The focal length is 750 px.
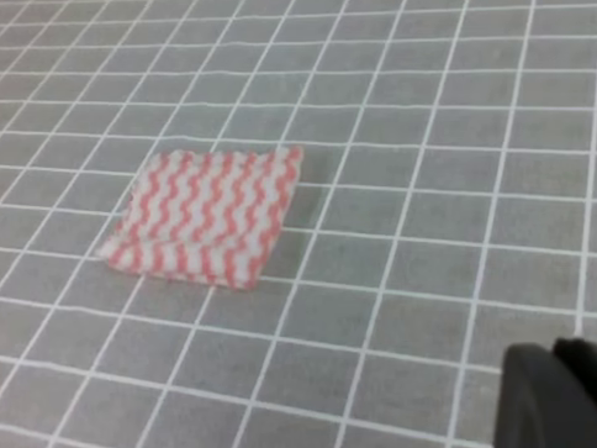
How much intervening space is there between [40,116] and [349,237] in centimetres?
31.0

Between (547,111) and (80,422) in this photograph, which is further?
(547,111)

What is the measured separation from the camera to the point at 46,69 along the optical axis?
0.678 metres

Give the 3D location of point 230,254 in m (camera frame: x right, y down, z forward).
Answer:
(-0.041, 0.019, 0.449)

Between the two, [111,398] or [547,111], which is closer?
[111,398]

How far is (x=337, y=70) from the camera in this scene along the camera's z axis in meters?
0.594

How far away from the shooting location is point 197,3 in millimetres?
718

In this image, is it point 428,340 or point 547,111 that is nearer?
point 428,340

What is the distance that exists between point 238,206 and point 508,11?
0.930 feet

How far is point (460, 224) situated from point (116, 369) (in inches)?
8.57

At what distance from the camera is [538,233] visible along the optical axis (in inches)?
17.23

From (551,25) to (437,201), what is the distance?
0.203 meters

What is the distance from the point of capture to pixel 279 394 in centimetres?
38.7

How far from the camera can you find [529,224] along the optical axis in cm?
44.4

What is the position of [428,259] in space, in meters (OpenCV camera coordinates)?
(0.075, 0.021, 0.438)

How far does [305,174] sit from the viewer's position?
0.513 meters

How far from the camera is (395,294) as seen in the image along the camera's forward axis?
16.67 inches

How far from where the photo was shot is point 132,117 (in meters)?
0.596

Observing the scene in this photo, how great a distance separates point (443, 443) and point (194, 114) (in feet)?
1.093

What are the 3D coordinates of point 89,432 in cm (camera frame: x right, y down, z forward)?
(-11.0, 10.9, 38.7)

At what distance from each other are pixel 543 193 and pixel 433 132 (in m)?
0.091
